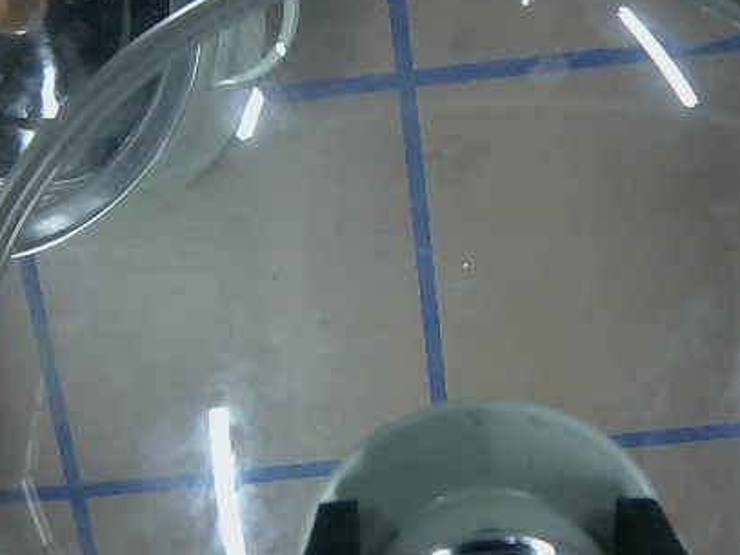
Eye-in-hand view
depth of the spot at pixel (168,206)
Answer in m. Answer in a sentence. The camera sees the spot at pixel (168,206) at a depth of 0.51 m.
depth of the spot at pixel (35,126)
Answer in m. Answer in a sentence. The camera sees the spot at pixel (35,126) at a depth of 0.46 m.
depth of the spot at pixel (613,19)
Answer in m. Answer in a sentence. The camera sees the spot at pixel (613,19) at a depth of 0.46 m.
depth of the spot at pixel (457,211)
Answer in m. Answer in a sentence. The camera sees the spot at pixel (457,211) at a depth of 0.50 m.
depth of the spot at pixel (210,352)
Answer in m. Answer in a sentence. The camera sees the spot at pixel (210,352) at a depth of 0.54 m.
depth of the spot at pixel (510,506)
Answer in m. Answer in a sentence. The camera sees the spot at pixel (510,506) at a depth of 0.15 m.
